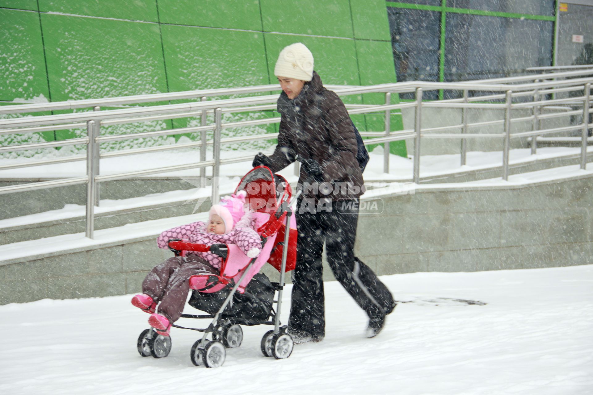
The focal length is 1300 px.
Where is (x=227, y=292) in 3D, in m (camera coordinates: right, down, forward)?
(-0.41, 0.56, 7.64)

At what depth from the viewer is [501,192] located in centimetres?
1623

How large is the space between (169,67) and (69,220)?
6.03 m

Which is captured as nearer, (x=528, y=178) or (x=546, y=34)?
(x=528, y=178)

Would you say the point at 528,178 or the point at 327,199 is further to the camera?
the point at 528,178

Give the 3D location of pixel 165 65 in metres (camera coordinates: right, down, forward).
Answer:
(-1.79, -1.80, 17.69)

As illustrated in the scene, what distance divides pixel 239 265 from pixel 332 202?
1.13 meters

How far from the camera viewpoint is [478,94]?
2653 centimetres

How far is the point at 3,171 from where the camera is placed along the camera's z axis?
43.6 ft

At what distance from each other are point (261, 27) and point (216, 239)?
12191 millimetres

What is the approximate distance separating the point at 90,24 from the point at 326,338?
8.76m

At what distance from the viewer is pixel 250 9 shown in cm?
1939

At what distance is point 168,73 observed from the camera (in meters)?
17.7

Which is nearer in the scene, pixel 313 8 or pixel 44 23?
pixel 44 23

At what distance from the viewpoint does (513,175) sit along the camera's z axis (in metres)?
17.8

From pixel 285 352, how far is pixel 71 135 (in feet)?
28.7

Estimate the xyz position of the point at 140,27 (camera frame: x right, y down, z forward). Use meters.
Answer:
(-2.10, -2.30, 17.48)

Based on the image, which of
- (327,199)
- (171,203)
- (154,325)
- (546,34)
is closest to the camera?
(154,325)

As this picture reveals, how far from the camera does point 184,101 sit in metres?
17.9

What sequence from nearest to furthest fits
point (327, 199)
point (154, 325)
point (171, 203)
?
1. point (154, 325)
2. point (327, 199)
3. point (171, 203)

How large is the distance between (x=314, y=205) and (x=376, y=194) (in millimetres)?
5809

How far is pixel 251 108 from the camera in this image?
49.8 ft

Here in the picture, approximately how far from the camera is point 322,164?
812 cm
